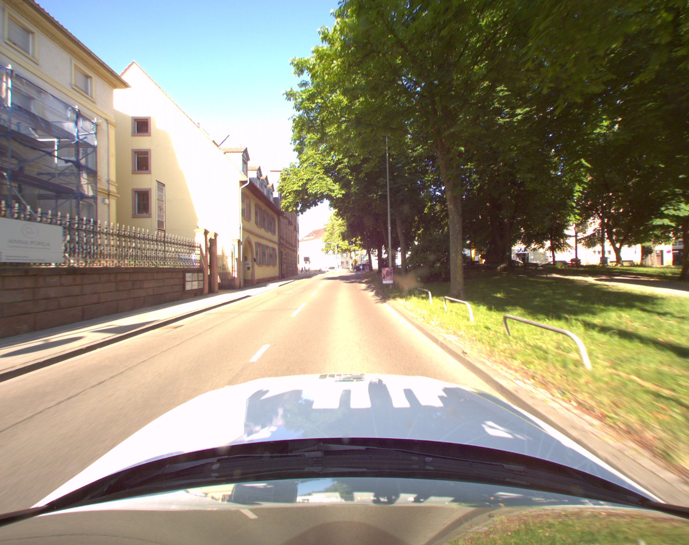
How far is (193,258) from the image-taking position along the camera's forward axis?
1412cm

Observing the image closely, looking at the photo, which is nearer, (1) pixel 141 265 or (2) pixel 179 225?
(1) pixel 141 265

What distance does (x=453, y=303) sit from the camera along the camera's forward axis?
8902 mm

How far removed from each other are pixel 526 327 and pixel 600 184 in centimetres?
3030

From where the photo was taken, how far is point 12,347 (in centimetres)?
522

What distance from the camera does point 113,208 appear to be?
16126 millimetres

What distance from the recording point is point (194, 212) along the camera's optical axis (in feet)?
65.4

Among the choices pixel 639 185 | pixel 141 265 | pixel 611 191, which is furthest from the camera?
pixel 611 191

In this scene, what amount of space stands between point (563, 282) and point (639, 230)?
53.8 feet

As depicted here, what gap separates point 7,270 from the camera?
5899mm

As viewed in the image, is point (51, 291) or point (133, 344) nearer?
point (133, 344)

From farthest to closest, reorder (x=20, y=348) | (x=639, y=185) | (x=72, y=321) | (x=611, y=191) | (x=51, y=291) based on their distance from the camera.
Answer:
1. (x=611, y=191)
2. (x=639, y=185)
3. (x=72, y=321)
4. (x=51, y=291)
5. (x=20, y=348)

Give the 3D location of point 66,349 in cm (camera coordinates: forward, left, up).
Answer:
(529, 534, -145)

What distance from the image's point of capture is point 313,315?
27.9 ft

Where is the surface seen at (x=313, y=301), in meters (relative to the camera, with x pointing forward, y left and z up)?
(11.91, 1.35, -1.19)

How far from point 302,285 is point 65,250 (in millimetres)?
15001

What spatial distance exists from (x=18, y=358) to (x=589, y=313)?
11.5 m

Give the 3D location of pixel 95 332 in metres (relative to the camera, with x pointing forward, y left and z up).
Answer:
(6.48, 5.86, -1.37)

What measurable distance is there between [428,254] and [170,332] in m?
13.6

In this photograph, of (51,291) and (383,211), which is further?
(383,211)

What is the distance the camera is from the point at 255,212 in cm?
2436

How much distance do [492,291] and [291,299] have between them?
8.16 m

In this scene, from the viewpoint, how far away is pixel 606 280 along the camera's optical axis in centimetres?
1310
